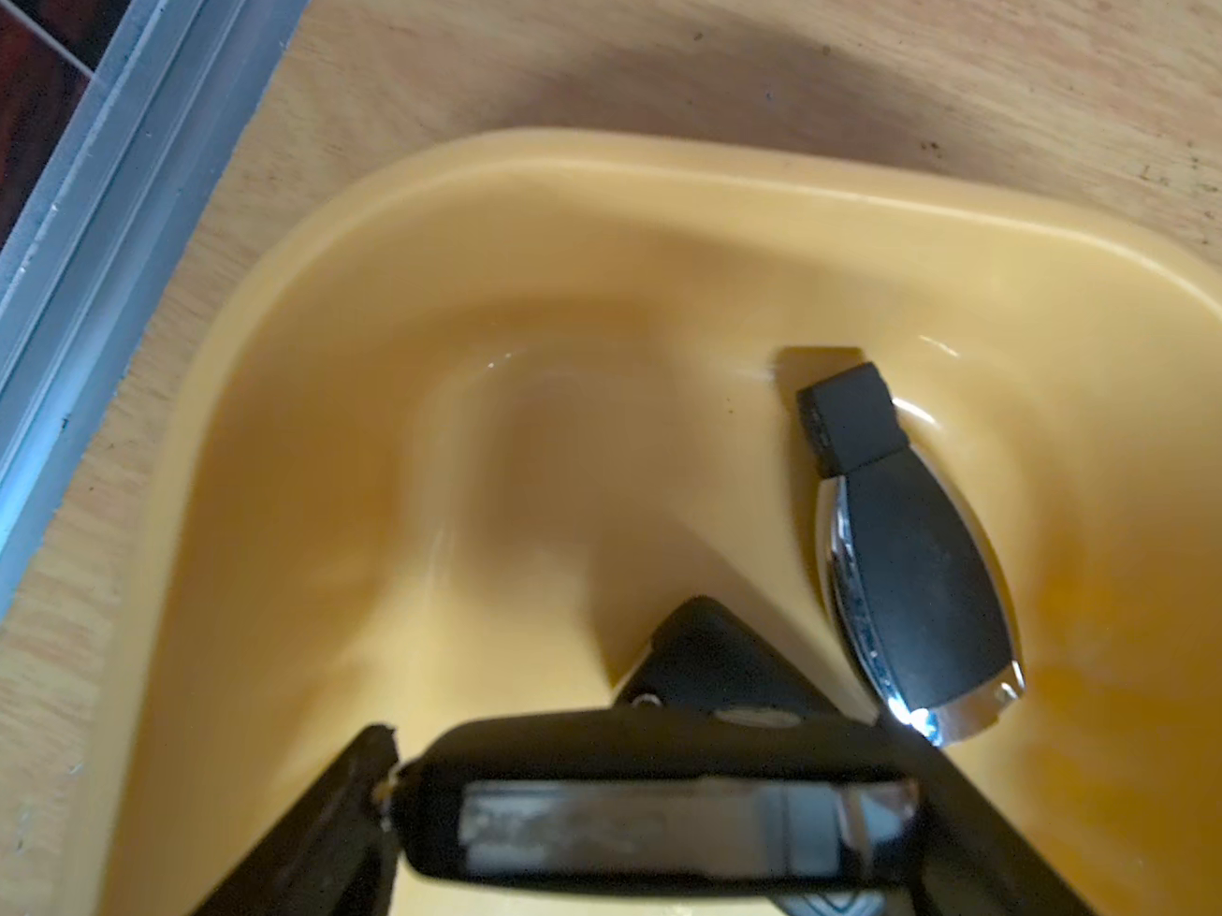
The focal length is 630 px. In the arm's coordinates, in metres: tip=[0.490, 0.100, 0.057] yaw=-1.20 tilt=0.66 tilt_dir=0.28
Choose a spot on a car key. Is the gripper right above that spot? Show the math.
Car key: at (636, 829)
Going straight down, the gripper lands at: (625, 752)
Error right in the image ≈ -0.001 m
Error up in the image ≈ 0.004 m
Image right, in the arm's axes = (cos(yaw), sin(yaw)) = (cos(-1.20), sin(-1.20)) = (0.362, -0.932)
Image up, in the arm's axes = (-sin(yaw), cos(yaw)) = (0.932, 0.362)
Move = error right * image right + error up * image up = -0.001 * (0.362, -0.932) + 0.004 * (0.932, 0.362) = (0.003, 0.002) m
Goal = tip + move = (0.490, 0.100) + (0.003, 0.002) = (0.493, 0.102) m
Distance to move = sqrt(0.003^2 + 0.002^2) = 0.004 m
Lined up (within 0.02 m)? 0.004 < 0.02, so yes
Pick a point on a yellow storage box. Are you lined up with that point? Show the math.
Yellow storage box: at (676, 159)
Going straight down, the gripper lands at: (625, 752)
Error right in the image ≈ 0.008 m
Error up in the image ≈ 0.084 m
Image right, in the arm's axes = (cos(yaw), sin(yaw)) = (cos(-1.20), sin(-1.20)) = (0.362, -0.932)
Image up, in the arm's axes = (-sin(yaw), cos(yaw)) = (0.932, 0.362)
Move = error right * image right + error up * image up = 0.008 * (0.362, -0.932) + 0.084 * (0.932, 0.362) = (0.081, 0.023) m
Goal = tip + move = (0.490, 0.100) + (0.081, 0.023) = (0.571, 0.123) m
Distance to move = sqrt(0.081^2 + 0.023^2) = 0.084 m
Lined up (within 0.02 m)? 0.084 >= 0.02, so no
